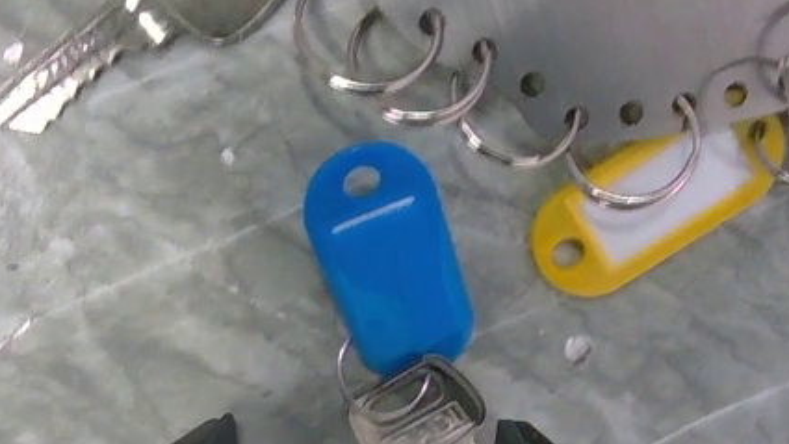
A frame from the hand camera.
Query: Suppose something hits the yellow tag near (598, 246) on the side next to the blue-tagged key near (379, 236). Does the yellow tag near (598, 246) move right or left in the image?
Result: right
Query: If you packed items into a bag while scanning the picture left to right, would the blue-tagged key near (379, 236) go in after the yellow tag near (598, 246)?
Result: no
